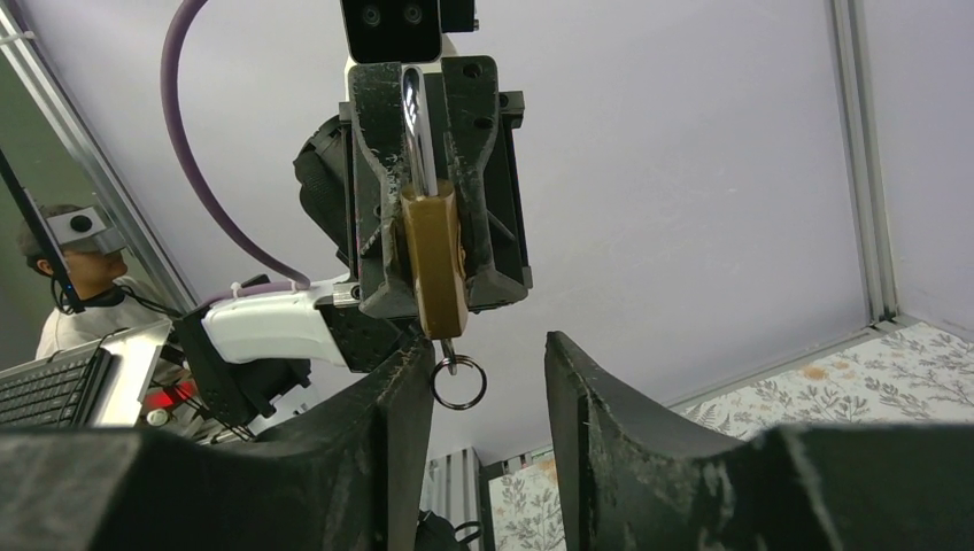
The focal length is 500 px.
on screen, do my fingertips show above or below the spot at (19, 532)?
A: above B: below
A

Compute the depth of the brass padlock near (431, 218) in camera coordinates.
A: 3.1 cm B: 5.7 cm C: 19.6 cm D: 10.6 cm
D

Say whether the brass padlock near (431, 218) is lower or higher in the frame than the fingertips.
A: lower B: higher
B

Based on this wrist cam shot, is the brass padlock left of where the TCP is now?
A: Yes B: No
A

